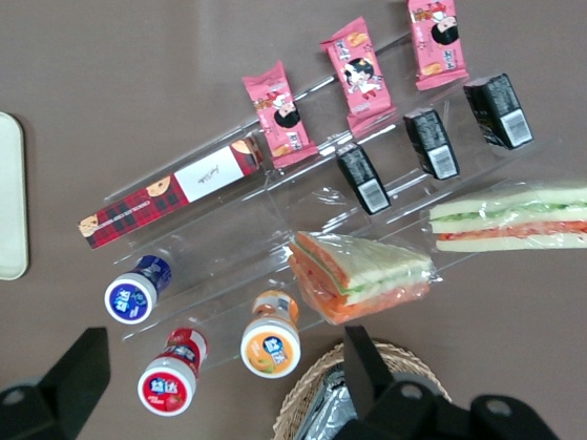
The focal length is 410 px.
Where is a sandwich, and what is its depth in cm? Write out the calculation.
Position in the image: (512, 216)
Endpoints: (507, 187), (509, 250)
Apparent size = √((509 − 507)² + (250 − 187)²) = 63 px
Physical size ≈ 5.6 cm
Depth = focal length × physical size / apparent size = 410 × 5.6 / 63 = 36.4 cm
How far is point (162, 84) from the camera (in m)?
0.571
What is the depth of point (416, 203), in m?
0.555
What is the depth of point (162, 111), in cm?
57.8
